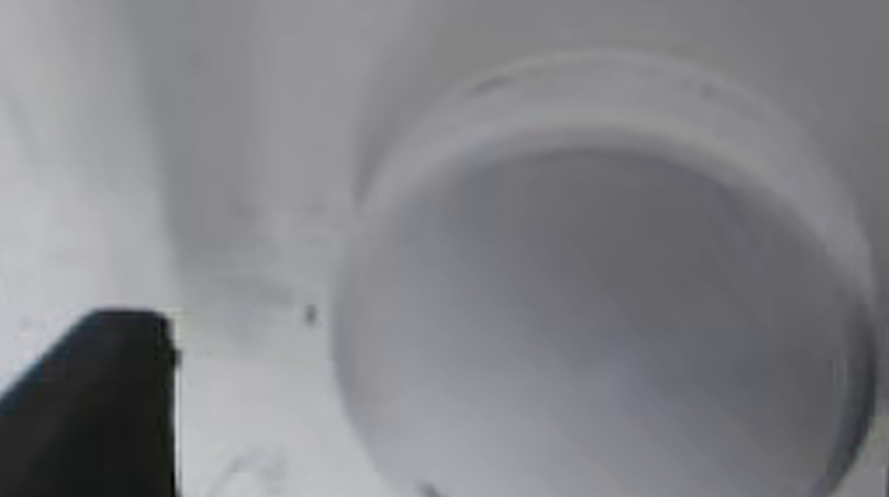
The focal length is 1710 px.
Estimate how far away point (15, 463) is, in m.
0.094
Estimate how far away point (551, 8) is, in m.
0.111
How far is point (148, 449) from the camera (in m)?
0.112
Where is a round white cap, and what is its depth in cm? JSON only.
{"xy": [610, 309], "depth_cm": 10.7}
